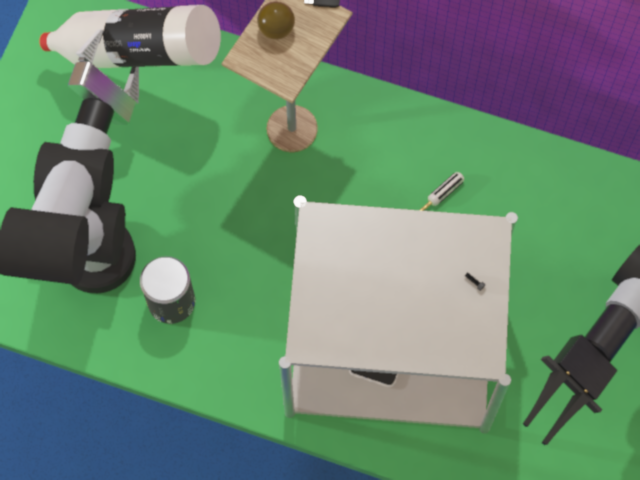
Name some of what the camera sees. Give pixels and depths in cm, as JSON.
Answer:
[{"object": "ball", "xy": [276, 20], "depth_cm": 209.6}, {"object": "screwdriver", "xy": [444, 190], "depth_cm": 237.8}]

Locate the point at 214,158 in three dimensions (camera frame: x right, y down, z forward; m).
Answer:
(-0.169, -0.130, 2.420)

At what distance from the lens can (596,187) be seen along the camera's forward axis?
7.873 feet

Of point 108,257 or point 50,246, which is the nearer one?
point 50,246

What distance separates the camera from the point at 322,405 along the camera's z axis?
226.6 centimetres

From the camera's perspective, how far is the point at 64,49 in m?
2.33

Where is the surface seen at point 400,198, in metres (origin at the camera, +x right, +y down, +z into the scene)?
(0.127, -0.066, 2.395)

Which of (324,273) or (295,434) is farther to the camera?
(295,434)

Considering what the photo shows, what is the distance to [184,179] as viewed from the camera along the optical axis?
2.41m

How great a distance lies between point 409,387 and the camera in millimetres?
2275

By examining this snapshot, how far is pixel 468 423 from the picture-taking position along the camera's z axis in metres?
2.25

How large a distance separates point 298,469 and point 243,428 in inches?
29.12

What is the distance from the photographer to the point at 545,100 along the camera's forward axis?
2.71 m

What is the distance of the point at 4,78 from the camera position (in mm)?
2472

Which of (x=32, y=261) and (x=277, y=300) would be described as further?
(x=277, y=300)

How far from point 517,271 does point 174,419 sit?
0.95m

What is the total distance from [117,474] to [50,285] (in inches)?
29.57

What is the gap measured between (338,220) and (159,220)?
40.9 centimetres
